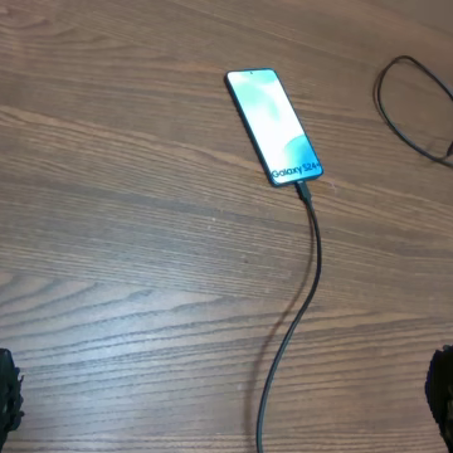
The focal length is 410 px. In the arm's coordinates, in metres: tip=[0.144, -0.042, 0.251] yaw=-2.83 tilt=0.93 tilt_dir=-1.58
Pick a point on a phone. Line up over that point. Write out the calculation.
Phone: at (279, 139)
Spot straight below the gripper: (82, 394)
Error right in the picture ≈ 0.188 m
Error up in the picture ≈ 0.282 m
Picture right, in the arm's axes = (cos(yaw), sin(yaw)) = (cos(-2.83), sin(-2.83)) = (-0.952, -0.307)
Picture up, in the arm's axes = (-sin(yaw), cos(yaw)) = (0.307, -0.952)
Move = error right · picture right + error up · picture up = 0.188 · (-0.952, -0.307) + 0.282 · (0.307, -0.952) = (-0.092, -0.326) m
Goal = tip + move = (0.144, -0.042) + (-0.092, -0.326) = (0.052, -0.368) m
Distance to move = √((-0.092)² + (-0.326)²) = 0.339 m
Lined up before the move (within 0.02 m)? 0.339 ≥ 0.02, so no
